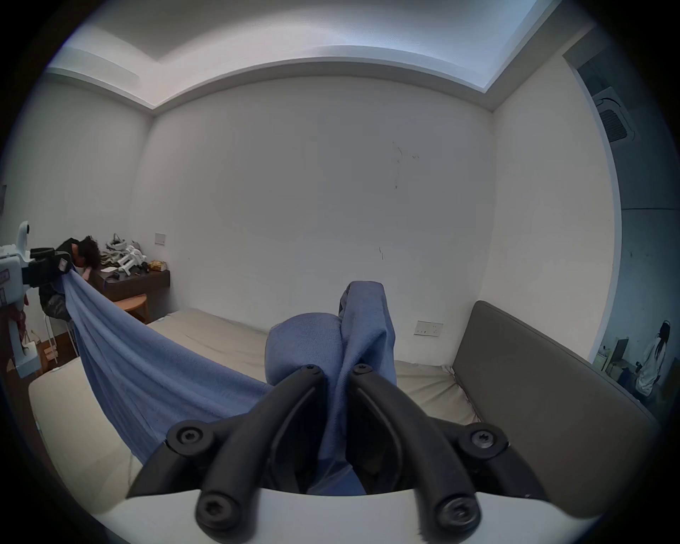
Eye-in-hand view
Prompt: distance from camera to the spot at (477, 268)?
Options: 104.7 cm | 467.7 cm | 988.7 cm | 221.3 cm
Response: 104.7 cm

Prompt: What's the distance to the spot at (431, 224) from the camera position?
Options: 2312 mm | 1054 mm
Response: 1054 mm

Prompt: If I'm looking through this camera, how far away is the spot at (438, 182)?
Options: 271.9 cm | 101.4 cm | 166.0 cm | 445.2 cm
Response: 101.4 cm

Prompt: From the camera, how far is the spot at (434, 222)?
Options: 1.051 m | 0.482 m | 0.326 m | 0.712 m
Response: 1.051 m

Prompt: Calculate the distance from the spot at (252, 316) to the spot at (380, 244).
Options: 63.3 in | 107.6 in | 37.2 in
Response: 37.2 in

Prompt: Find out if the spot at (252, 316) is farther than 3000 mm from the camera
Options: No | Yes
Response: No

